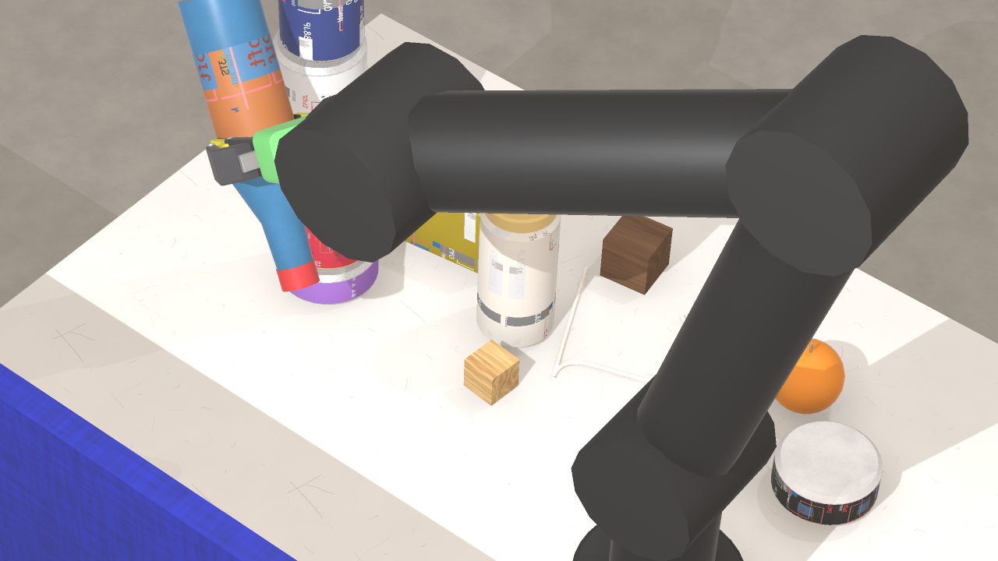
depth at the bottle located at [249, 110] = 1.83m
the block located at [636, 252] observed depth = 2.08m
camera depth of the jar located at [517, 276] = 1.99m
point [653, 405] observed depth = 1.69m
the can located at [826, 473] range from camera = 1.93m
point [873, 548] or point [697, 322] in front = Point [697, 322]
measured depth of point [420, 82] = 1.59m
